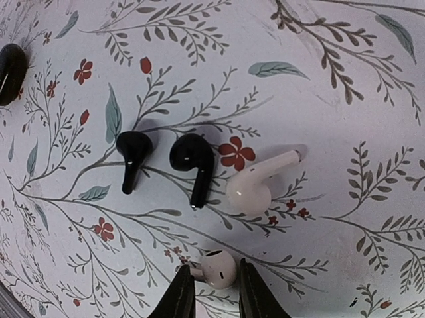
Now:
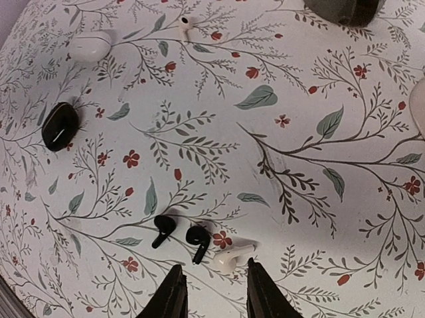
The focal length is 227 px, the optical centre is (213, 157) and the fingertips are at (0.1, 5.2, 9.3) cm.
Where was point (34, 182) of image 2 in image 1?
out of view
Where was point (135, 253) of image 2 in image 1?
[105, 210]
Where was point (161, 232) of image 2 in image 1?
[126, 161]
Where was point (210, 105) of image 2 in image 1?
out of view
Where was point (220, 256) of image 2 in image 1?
[238, 183]
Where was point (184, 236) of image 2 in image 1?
[168, 160]
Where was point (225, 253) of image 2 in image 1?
[245, 175]
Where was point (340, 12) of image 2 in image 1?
out of view
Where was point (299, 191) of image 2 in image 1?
[350, 48]
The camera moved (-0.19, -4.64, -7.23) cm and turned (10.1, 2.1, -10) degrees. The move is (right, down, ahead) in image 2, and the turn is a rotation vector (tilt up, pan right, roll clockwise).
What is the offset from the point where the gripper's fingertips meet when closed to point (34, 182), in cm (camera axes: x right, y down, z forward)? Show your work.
Match in image 1: out of view, so can't triangulate
Estimated depth ≈ 22.7 cm
Right of the camera ≈ -22.9 cm
Down from the camera ≈ 3.2 cm
From the fingertips = (right, down, depth) - fingertips = (-22.9, 3.2, 22.7) - (0.1, 5.2, 9.3) = (-23.0, -2.0, 13.4) cm
Between the fingers? no
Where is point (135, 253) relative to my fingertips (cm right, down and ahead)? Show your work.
Match in image 1: (105, 210)
Lens distortion: significant, but it mostly cancels in the depth
Corrected for the turn = (105, 210) rotated by (-10.1, -2.1, 10) degrees = (77, 233)
Parallax in x = 77 - 135 = -58 px
Pixels from centre = 77 - 213 = -136 px
Depth = (focal length · move right - pixels from centre · move ahead) / parallax = (227 · (-0.19) - (-136) · (-7.23)) / (-58) = (-43.13 - 983.28) / (-58) = -1026.41 / (-58) = 17.7 cm
Right of the camera ≈ -6.8 cm
Down from the camera ≈ 8.4 cm
From the fingertips = (right, down, depth) - fingertips = (-6.8, 8.4, 17.7) - (0.1, 5.2, 9.3) = (-6.9, 3.2, 8.4) cm
Between the fingers? no
